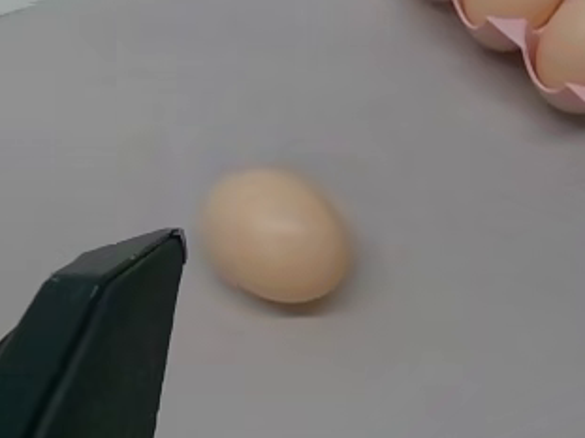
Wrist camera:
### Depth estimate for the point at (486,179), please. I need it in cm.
25.5

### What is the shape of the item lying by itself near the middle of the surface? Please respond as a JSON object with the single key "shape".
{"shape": "oval"}

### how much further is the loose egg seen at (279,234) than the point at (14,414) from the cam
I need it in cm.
15.1

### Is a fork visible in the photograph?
No, there is no fork.

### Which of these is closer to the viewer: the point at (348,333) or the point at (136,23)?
point at (348,333)

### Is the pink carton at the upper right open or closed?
The pink carton is open.

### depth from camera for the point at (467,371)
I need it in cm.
20.7

